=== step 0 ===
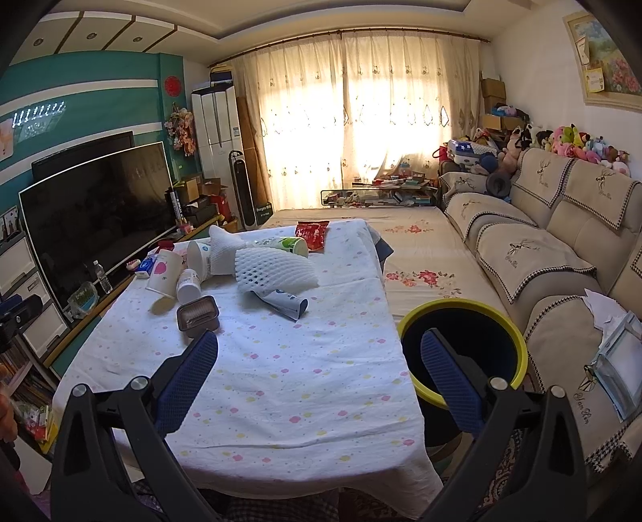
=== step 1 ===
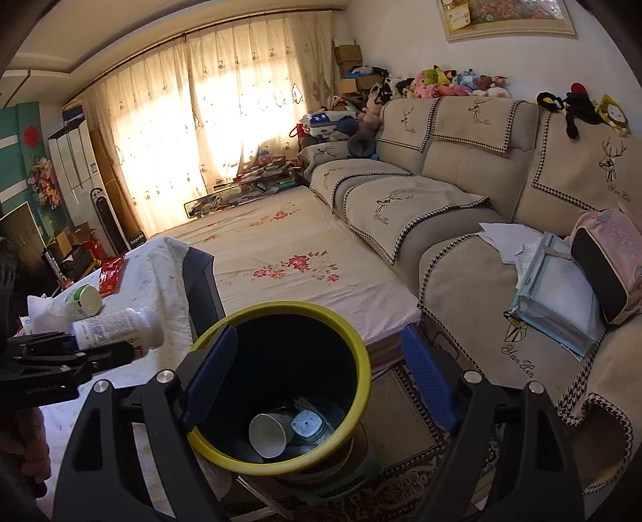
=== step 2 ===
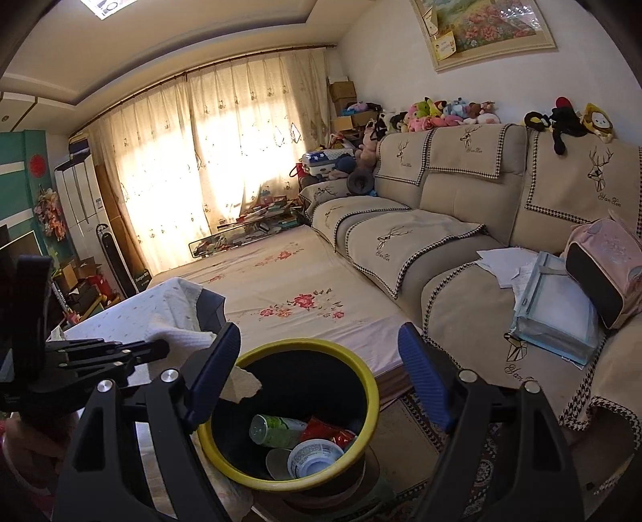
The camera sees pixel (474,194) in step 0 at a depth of 1.63 m.
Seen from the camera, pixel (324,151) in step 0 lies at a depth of 2.73 m.
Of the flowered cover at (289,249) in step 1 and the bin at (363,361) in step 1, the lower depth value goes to the bin.
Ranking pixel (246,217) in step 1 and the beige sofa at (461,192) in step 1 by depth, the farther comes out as pixel (246,217) in step 1.
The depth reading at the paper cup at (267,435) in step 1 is 0.30 m.
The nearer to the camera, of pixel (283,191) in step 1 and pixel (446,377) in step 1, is pixel (446,377) in step 1.
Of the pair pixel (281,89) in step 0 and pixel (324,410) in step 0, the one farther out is pixel (281,89) in step 0.
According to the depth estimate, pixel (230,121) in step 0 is 2.32 m from the camera.
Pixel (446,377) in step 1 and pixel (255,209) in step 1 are 2.22 m apart.
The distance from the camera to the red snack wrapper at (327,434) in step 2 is 0.32 m.
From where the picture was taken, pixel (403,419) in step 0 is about 0.20 m away.
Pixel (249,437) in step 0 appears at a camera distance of 0.20 m.
